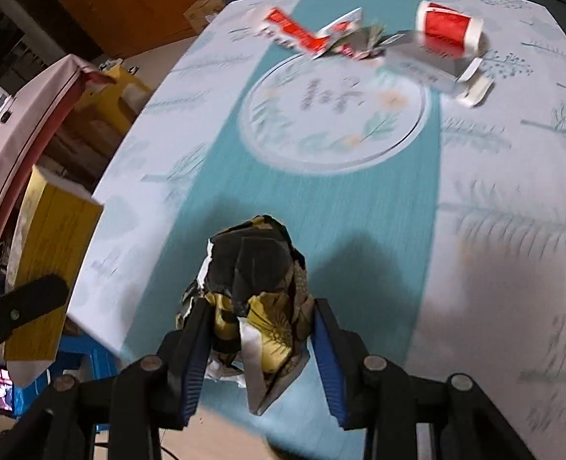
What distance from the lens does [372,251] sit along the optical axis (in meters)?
0.211

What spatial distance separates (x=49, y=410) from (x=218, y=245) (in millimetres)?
85

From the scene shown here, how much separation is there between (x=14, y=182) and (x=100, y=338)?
769mm

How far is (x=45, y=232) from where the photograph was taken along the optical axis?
0.402 ft

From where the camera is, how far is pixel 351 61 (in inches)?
12.00

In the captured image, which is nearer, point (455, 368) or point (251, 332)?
point (251, 332)

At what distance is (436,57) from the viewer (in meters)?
0.242

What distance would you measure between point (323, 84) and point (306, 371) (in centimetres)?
28.0

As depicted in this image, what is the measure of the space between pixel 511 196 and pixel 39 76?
1434mm

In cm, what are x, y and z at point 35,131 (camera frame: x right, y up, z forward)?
(-75.6, 30.5, 65.7)

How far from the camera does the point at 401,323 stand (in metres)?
0.184

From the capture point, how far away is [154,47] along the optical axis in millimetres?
2142

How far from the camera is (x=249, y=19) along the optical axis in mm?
304

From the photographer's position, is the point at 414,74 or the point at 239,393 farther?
the point at 414,74

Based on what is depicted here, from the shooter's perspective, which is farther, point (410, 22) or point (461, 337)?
point (410, 22)

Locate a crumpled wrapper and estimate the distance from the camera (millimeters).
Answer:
[255, 276], 106 millimeters

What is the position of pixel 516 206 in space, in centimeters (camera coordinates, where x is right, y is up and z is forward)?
(18.6, 1.8, 18.5)

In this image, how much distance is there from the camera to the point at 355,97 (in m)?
0.278
